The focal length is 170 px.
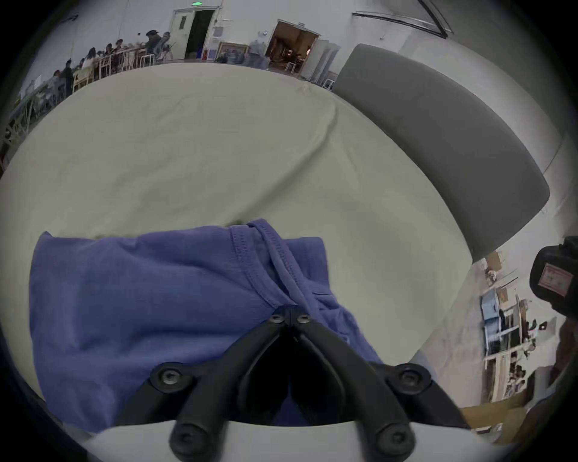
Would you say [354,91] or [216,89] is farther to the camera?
[354,91]

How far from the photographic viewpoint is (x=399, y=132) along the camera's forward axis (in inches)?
26.48

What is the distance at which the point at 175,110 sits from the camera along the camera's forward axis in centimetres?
23.5

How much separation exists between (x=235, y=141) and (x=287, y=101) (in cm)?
34.9

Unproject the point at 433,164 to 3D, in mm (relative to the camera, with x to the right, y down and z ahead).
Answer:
(644, -300, 552)

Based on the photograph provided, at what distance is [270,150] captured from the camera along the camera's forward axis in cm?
24.3

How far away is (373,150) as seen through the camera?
0.439 metres

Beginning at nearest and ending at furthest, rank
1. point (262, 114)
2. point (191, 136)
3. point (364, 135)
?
1. point (191, 136)
2. point (262, 114)
3. point (364, 135)

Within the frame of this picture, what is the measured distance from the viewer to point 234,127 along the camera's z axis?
0.829 feet

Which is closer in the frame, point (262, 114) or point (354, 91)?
point (262, 114)

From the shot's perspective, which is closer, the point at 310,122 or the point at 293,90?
the point at 310,122

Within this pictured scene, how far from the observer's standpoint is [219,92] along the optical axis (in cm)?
33.9

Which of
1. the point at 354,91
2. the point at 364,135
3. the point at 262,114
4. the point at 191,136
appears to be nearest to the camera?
the point at 191,136

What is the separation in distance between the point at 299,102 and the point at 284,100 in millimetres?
73

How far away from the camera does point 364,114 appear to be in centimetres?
83.9

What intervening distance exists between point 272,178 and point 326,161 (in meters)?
0.129

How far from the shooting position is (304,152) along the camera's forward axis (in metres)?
0.275

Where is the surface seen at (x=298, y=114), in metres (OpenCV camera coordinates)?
(0.025, -0.316, 0.392)

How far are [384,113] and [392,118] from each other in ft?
0.199

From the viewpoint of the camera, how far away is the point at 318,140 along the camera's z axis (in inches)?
12.93

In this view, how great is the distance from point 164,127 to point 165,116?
0.165ft

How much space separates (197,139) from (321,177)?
0.197 m

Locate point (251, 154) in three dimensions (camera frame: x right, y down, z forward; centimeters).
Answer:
(-5.3, -10.9, 22.3)
